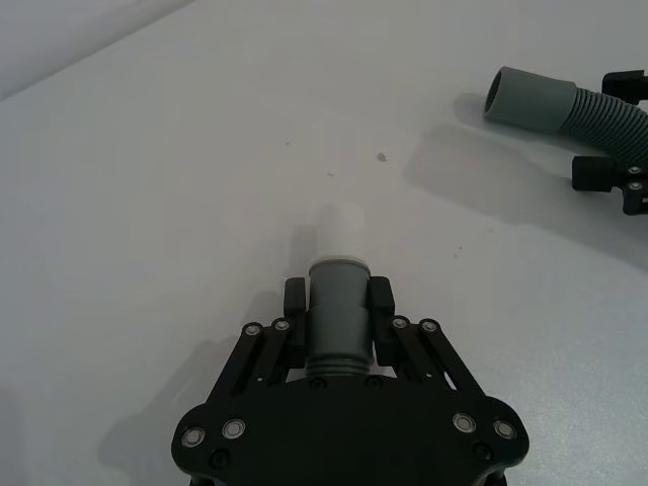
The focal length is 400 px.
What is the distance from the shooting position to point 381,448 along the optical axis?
96mm

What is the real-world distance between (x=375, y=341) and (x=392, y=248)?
5.4 cm

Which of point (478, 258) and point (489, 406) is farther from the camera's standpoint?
point (478, 258)

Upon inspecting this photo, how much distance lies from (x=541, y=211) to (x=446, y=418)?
152mm

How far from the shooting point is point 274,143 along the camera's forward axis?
0.235m

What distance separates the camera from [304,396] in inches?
4.35

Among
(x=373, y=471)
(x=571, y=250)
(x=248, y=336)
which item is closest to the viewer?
(x=373, y=471)

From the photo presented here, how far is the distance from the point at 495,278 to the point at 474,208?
0.041m

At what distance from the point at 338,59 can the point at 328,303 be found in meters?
0.186

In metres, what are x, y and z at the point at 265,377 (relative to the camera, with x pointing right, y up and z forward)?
(-0.018, -0.042, 0.127)

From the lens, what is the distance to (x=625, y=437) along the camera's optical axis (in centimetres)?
16.0

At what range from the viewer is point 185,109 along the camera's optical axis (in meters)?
0.242

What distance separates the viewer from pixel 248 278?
19.5 centimetres

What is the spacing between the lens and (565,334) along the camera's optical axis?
0.178 meters

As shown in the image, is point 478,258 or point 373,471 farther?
point 478,258

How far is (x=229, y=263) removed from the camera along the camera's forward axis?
0.198 meters

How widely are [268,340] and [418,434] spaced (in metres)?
0.063

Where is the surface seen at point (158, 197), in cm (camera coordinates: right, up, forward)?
(-8.7, 2.5, 21.0)

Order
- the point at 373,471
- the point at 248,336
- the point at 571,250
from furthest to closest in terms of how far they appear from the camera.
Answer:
the point at 571,250 → the point at 248,336 → the point at 373,471

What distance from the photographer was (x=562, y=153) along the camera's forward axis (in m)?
0.240

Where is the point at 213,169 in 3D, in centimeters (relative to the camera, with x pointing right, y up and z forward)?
(-6.1, 4.2, 22.2)

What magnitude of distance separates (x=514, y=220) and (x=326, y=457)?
163 millimetres

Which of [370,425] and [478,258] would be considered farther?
[478,258]
